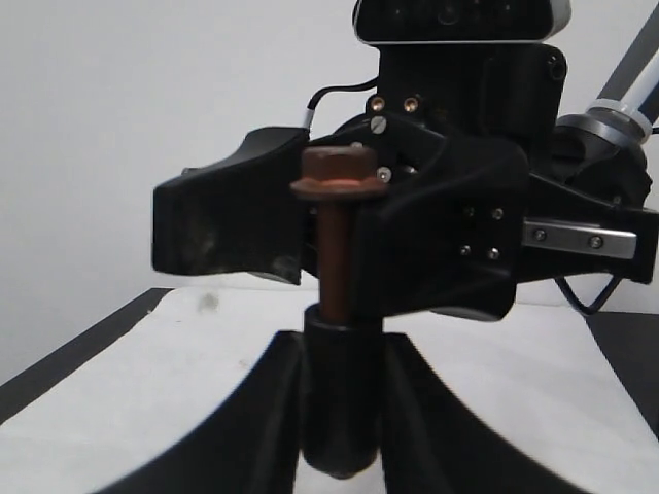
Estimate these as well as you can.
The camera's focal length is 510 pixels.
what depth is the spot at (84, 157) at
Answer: Close to 0.747 meters.
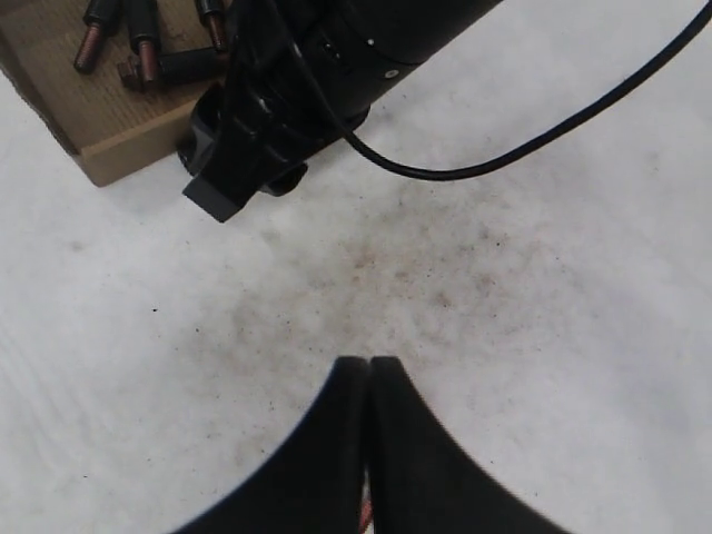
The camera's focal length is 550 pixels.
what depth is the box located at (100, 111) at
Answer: Close to 0.332 meters.
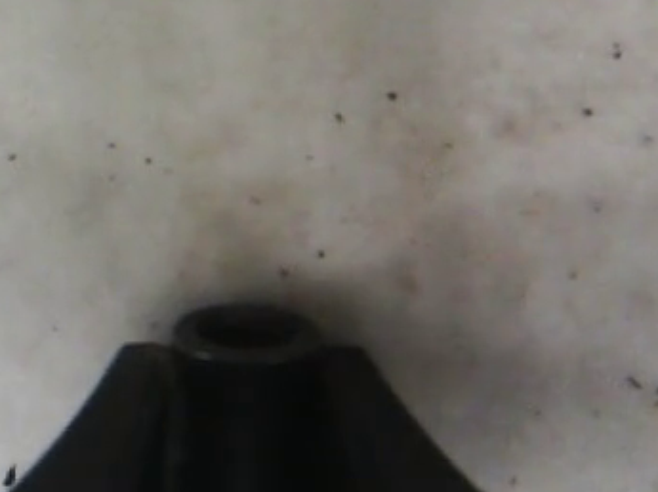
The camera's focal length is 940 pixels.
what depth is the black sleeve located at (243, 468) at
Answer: Close to 0.109 meters.
